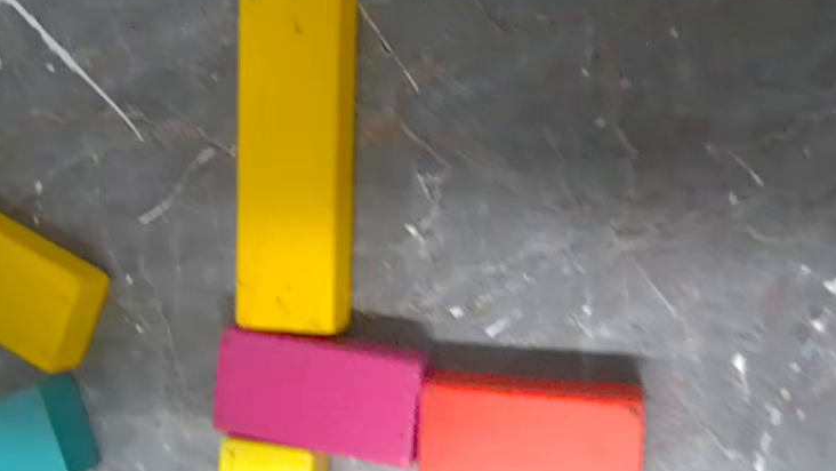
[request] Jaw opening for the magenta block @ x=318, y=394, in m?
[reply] 0.030 m
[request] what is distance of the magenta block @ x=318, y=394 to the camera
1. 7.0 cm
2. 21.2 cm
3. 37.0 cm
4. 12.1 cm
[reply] 2.
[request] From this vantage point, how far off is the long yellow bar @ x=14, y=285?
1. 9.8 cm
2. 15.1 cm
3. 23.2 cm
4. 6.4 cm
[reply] 3.
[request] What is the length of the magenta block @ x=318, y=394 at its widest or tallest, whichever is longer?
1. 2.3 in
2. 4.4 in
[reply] 1.
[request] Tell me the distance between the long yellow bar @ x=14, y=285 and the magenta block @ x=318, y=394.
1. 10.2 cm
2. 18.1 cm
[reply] 1.
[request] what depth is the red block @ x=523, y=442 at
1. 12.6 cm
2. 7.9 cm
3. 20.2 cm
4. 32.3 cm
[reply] 3.
